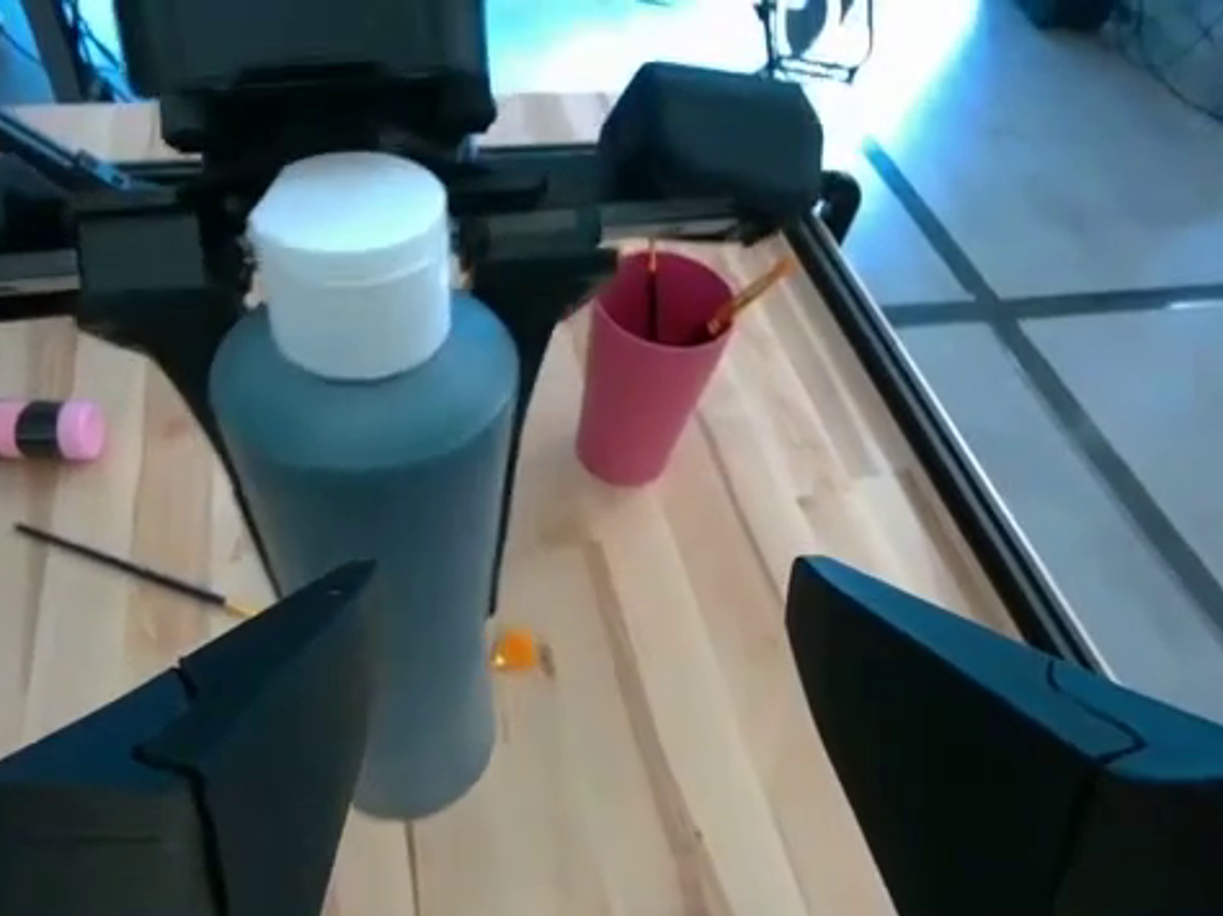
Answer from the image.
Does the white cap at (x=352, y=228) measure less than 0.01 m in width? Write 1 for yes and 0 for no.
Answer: 0
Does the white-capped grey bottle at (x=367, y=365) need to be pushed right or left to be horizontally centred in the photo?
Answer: Right.
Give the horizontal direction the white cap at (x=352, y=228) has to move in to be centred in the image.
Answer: Right.
